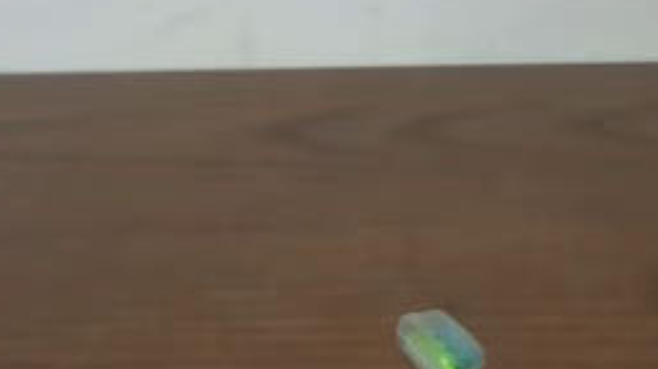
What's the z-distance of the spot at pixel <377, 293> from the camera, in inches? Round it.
Roughly 16in from the viewpoint.
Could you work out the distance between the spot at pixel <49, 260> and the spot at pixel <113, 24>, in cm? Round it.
Approximately 23cm.
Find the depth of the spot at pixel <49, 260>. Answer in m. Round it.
0.44m or so.
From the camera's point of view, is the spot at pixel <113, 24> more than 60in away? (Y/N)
N
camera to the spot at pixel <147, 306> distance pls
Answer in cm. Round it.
41cm or so.
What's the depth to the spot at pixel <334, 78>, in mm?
It's 610mm away.
